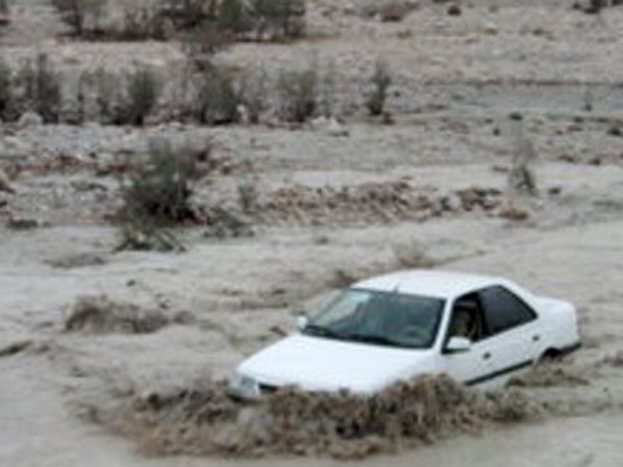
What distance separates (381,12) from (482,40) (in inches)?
132

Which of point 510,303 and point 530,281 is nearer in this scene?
point 510,303

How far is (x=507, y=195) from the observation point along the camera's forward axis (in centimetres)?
2145

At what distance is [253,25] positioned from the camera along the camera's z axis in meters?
35.2

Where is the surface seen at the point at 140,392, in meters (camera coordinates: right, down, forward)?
(-1.26, 1.17, 13.11)

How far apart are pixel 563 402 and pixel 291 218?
7.46 m

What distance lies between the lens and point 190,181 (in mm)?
20643

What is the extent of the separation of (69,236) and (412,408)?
7.71 m

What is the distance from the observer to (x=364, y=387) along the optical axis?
11.6 meters

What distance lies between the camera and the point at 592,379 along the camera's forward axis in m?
13.7

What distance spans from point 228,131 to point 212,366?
11.6 m

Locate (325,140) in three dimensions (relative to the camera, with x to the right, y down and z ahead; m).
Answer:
(0.19, -1.28, 24.80)

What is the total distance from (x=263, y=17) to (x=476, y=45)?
13.9ft

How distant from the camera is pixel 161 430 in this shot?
12.3 m

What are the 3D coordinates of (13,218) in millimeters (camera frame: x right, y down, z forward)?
(-3238, -164, 19425)

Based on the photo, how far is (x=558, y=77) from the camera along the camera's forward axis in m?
32.0

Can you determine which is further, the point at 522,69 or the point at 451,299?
the point at 522,69

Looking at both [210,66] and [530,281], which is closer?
[530,281]

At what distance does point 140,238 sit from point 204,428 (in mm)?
6294

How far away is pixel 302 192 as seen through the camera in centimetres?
2123

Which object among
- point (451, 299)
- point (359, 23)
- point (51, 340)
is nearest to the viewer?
point (451, 299)

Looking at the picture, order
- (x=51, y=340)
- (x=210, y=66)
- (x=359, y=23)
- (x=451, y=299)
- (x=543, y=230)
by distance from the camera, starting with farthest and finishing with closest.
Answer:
(x=359, y=23) > (x=210, y=66) > (x=543, y=230) > (x=51, y=340) > (x=451, y=299)

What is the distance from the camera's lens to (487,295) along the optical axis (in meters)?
12.7
